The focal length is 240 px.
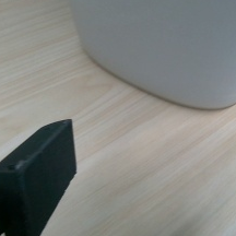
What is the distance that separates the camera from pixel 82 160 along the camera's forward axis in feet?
0.576

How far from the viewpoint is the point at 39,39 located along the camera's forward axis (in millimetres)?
256

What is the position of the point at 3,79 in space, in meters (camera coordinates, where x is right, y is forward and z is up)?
(-0.100, 0.226, 0.035)

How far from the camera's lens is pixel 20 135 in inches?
7.52

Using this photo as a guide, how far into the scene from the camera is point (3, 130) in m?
0.195

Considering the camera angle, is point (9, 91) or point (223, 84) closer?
point (223, 84)

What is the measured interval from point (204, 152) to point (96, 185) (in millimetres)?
82

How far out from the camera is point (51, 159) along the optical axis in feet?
0.262

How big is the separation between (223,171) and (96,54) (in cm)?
14.4

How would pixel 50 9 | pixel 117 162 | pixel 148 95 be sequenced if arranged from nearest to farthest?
pixel 117 162
pixel 148 95
pixel 50 9

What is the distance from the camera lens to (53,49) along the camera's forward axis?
0.807 ft

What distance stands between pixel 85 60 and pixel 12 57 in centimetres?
7.0

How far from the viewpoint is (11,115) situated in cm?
20.3

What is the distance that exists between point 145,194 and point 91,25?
0.450ft

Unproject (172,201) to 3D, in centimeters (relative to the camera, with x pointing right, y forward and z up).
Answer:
(3.6, 15.4, -5.5)

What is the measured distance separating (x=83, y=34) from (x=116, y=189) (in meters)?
0.135

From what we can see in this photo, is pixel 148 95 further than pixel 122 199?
Yes

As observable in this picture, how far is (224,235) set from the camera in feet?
0.457

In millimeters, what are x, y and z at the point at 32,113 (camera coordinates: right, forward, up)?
(-68, 203, 4)

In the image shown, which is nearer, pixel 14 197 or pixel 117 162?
pixel 14 197

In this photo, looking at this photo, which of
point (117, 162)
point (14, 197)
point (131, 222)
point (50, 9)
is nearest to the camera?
point (14, 197)

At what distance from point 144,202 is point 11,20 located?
0.244 meters

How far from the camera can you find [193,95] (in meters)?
0.180
